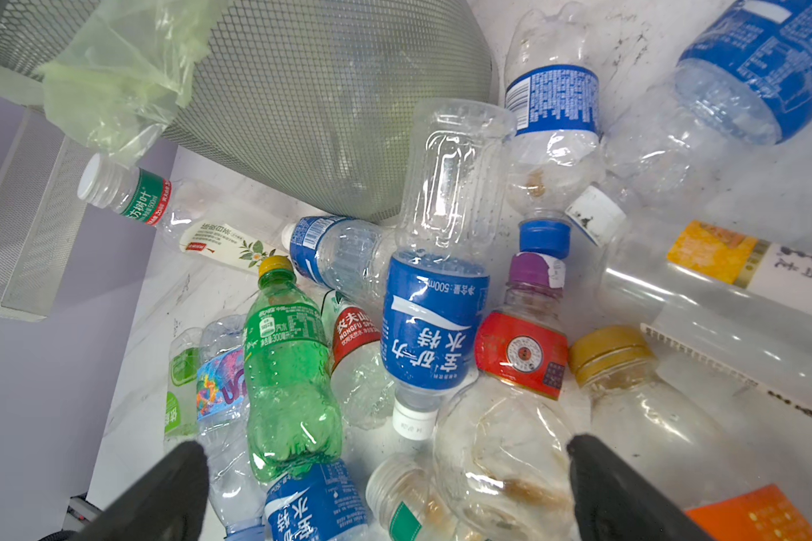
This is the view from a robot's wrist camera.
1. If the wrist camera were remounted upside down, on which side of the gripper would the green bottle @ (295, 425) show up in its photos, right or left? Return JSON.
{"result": "right"}
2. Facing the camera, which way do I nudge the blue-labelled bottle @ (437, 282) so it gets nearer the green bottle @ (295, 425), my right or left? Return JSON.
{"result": "right"}
